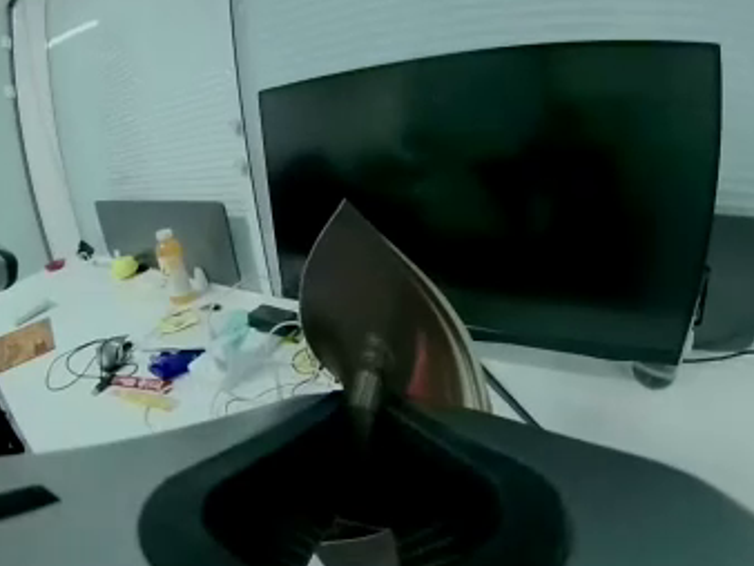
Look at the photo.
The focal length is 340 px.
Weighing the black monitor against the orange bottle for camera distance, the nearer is the black monitor.
